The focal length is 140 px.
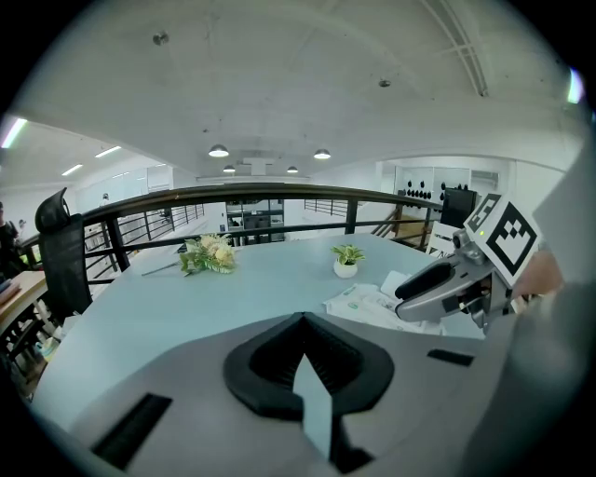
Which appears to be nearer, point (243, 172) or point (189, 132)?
point (189, 132)

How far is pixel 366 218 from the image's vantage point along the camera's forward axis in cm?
271.2

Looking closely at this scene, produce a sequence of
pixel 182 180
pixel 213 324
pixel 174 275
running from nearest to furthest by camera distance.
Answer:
pixel 213 324 → pixel 174 275 → pixel 182 180

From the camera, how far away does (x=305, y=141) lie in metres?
4.462

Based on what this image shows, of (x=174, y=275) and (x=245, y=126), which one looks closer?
(x=174, y=275)

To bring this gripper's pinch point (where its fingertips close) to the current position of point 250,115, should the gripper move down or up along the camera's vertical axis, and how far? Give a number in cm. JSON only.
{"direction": "up", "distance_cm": 348.5}

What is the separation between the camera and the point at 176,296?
242 mm

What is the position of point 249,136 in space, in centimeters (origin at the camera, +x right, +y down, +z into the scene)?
(-174.9, -357.6, 396.6)

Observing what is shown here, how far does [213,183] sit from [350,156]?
559.6 cm

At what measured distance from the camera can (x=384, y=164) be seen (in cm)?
385.9

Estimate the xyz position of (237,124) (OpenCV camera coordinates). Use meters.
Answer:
(-1.844, -3.455, 3.223)

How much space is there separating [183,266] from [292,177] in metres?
6.605

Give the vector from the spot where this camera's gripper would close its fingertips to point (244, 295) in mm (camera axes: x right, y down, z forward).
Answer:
(-127, 62, 165)

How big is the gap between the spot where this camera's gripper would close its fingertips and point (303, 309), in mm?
152

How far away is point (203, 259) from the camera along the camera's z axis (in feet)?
1.150

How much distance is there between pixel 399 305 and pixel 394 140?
4.176 meters

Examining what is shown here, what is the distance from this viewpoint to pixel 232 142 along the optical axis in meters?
4.071

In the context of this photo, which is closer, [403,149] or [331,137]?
[403,149]

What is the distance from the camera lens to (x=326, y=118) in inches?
126.76

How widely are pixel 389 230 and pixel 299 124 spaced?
4040 millimetres

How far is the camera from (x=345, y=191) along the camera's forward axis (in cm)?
78.9

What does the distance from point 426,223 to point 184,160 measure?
654.8 cm

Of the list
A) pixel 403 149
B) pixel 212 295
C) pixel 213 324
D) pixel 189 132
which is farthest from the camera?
pixel 189 132

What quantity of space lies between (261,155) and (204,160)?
239.7 cm

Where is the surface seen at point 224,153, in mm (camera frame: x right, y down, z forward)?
(-1922, -2246, 2972)

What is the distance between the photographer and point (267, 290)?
0.297 meters

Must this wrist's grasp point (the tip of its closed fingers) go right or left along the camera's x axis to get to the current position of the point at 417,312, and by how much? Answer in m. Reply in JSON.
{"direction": "right", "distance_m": 0.125}
